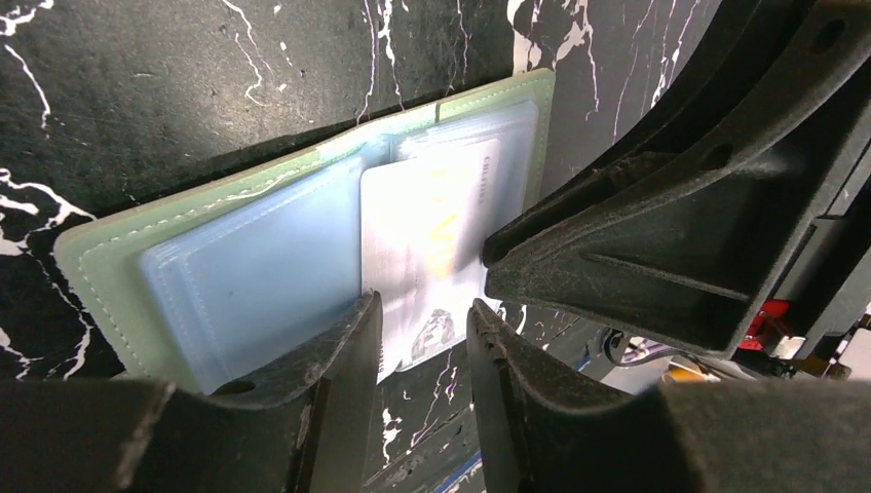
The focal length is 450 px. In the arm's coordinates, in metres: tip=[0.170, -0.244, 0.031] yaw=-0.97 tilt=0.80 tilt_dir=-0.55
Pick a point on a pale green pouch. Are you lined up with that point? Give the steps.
Pale green pouch: at (99, 252)
Spot straight below the gripper: (393, 284)
Offset right in the picture: about -0.075 m
Offset up in the picture: about 0.046 m
Picture right, in the arm's axes = (cos(yaw), sin(yaw)) = (cos(-0.97), sin(-0.97)) = (0.565, -0.825)
Picture up, in the arm's axes = (-sin(yaw), cos(yaw)) = (0.825, 0.565)
Move = offset right * picture right + offset up * picture up = -0.075 * (0.565, -0.825) + 0.046 * (0.825, 0.565) = (-0.004, 0.088) m
Goal = tip + move = (0.170, -0.244) + (-0.004, 0.088) = (0.166, -0.156) m
Distance to move = sqrt((-0.004)^2 + 0.088^2) = 0.088 m
Lined up (within 0.02 m)? 0.088 >= 0.02, so no
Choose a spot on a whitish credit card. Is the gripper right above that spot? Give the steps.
Whitish credit card: at (426, 220)
Spot straight below the gripper: (393, 284)
Offset right in the picture: about 0.015 m
Offset up in the picture: about 0.021 m
Picture right, in the arm's axes = (cos(yaw), sin(yaw)) = (cos(-0.97), sin(-0.97)) = (0.565, -0.825)
Picture up, in the arm's axes = (-sin(yaw), cos(yaw)) = (0.825, 0.565)
Move = offset right * picture right + offset up * picture up = 0.015 * (0.565, -0.825) + 0.021 * (0.825, 0.565) = (0.026, -0.001) m
Goal = tip + move = (0.170, -0.244) + (0.026, -0.001) = (0.196, -0.245) m
Distance to move = sqrt(0.026^2 + (-0.001)^2) = 0.026 m
Lined up (within 0.02 m)? 0.026 >= 0.02, so no
